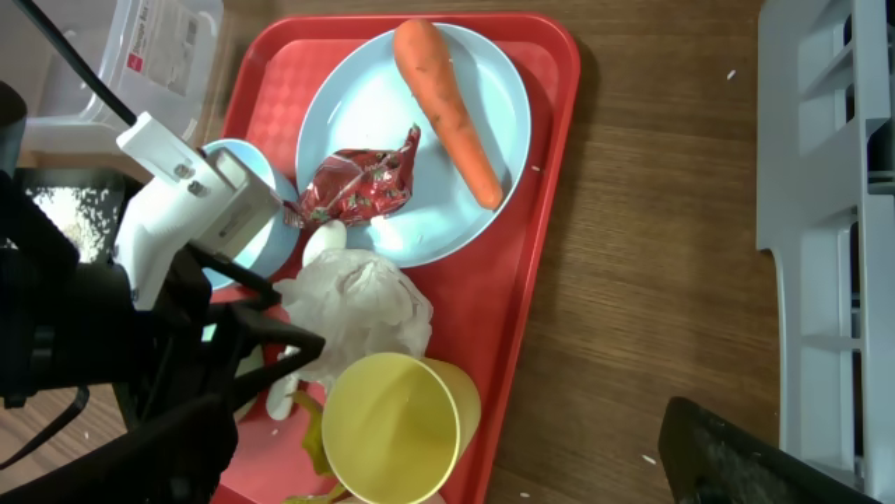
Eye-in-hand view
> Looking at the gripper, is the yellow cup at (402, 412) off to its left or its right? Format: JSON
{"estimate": "left"}
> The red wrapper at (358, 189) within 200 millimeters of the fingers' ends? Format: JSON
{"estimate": false}
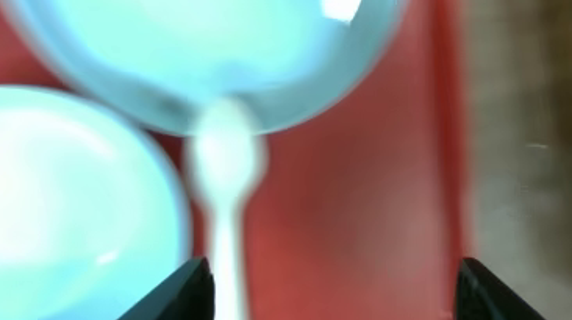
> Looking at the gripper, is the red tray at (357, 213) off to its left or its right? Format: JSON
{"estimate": "right"}
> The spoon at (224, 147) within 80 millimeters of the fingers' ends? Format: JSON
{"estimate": false}
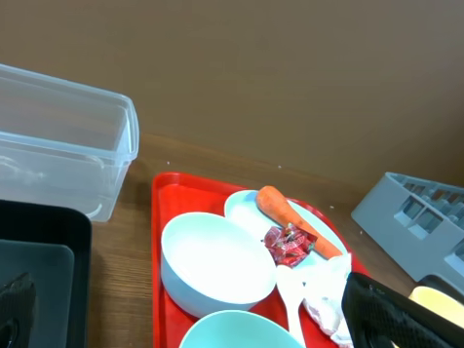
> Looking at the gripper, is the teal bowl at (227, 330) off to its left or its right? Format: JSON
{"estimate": "right"}
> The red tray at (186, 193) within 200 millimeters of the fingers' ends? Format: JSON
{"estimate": false}
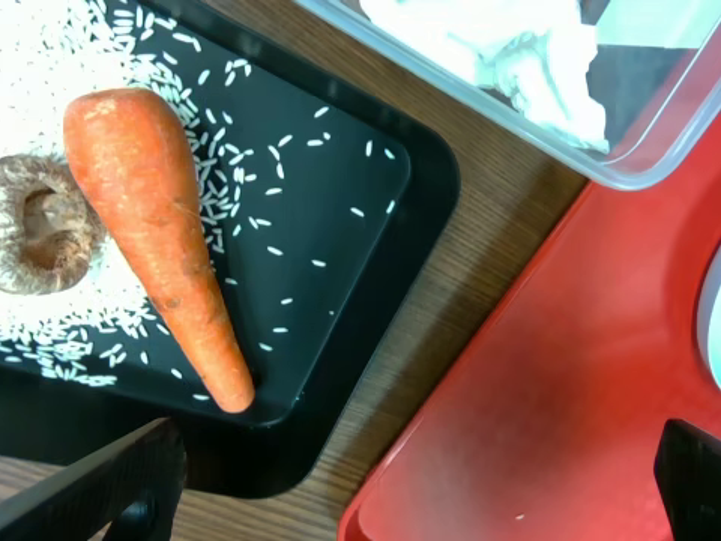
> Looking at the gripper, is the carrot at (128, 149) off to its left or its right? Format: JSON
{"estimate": "left"}
